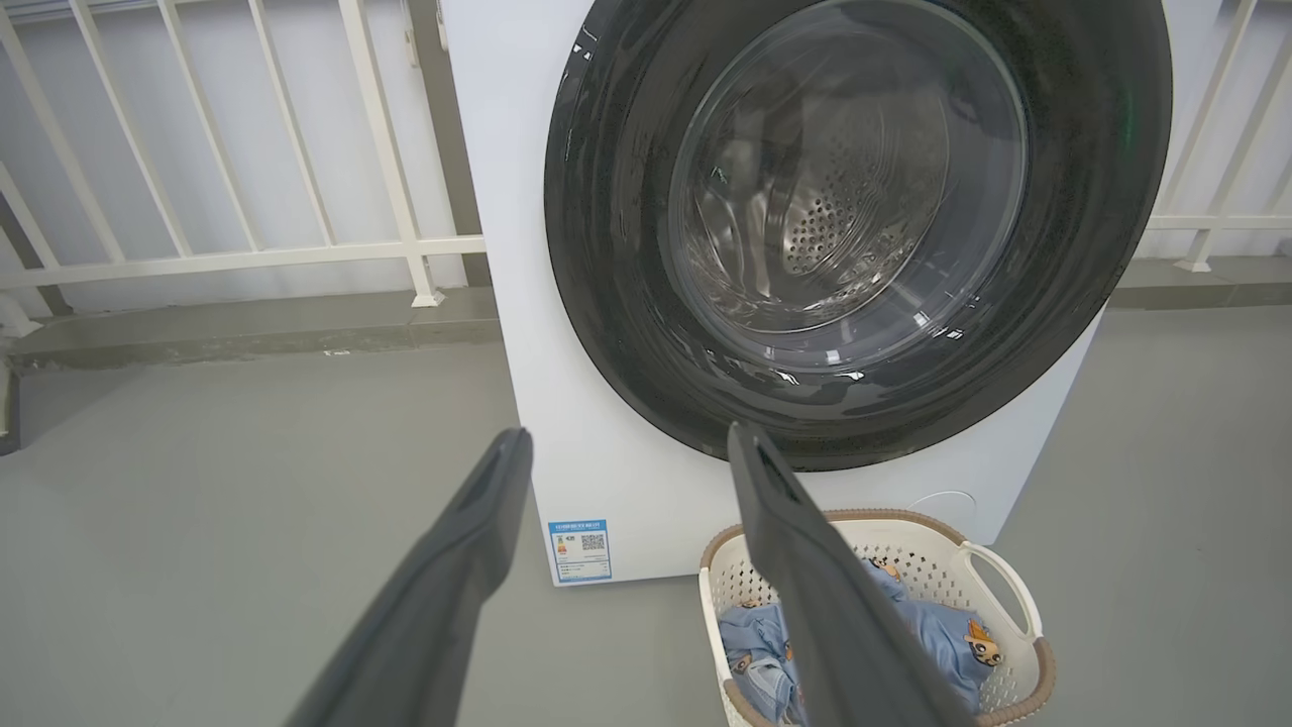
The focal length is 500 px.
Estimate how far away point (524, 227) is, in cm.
38.7
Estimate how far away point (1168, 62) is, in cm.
31.3
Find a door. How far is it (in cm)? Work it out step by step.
Pixel: (1100, 202)
Edge pixels: (547, 235), (1141, 235)
Size in the image = 1141 − 547 = 594 px
Actual size ≈ 46.5 cm
Depth = focal length × actual size ÷ size in the image = 500 × 46.5 ÷ 594 = 39.1 cm
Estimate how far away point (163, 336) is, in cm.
118.2
